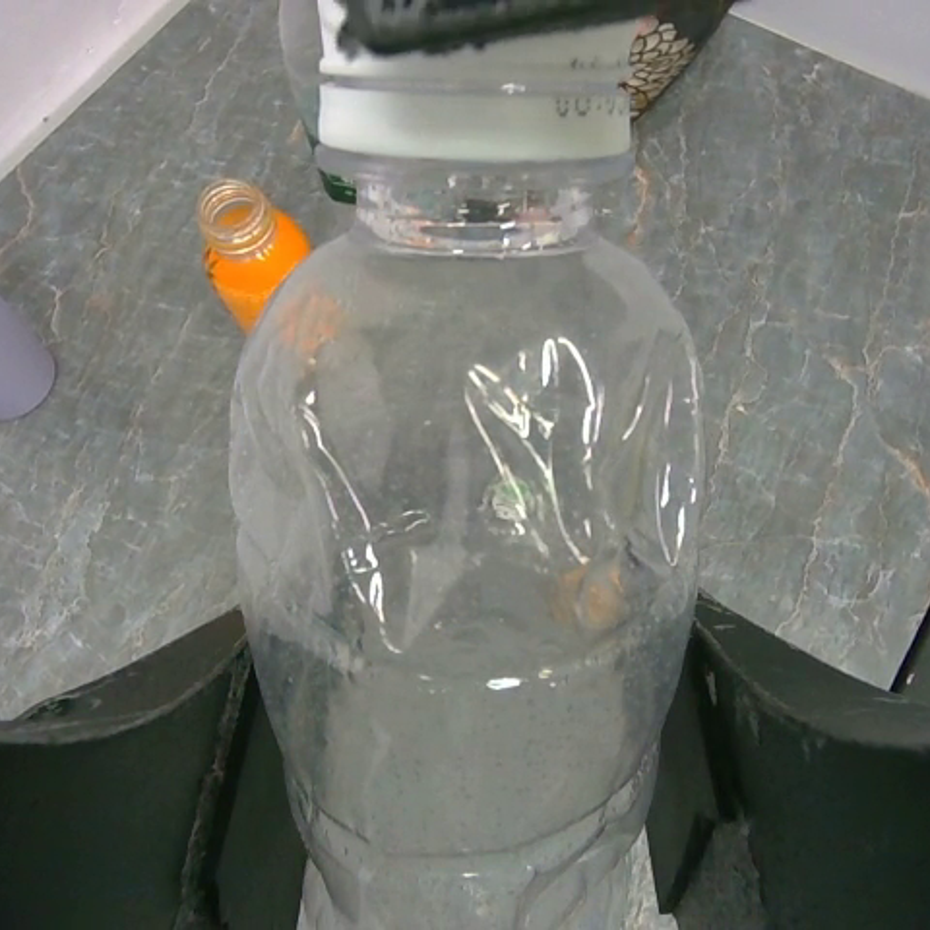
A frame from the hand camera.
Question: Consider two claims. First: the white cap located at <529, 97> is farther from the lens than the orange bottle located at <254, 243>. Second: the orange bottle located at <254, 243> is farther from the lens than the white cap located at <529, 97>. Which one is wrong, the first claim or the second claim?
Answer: the first claim

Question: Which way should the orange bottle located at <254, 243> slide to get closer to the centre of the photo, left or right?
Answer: right

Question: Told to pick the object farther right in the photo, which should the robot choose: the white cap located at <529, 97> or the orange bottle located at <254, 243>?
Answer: the white cap

